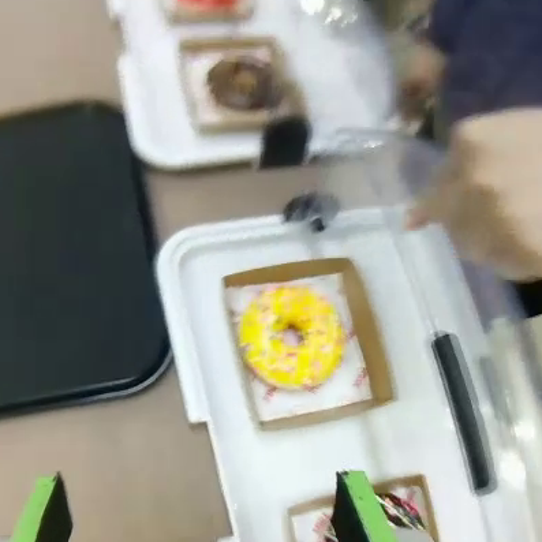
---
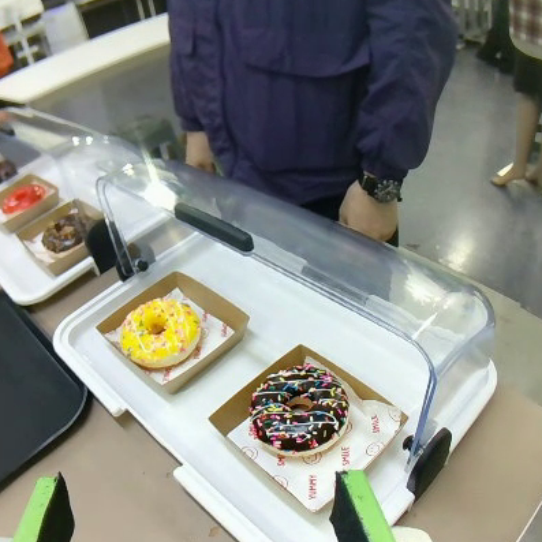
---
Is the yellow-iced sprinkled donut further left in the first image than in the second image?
no
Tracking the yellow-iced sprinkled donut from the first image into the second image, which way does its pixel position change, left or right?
left
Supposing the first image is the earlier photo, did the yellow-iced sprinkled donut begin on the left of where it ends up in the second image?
no
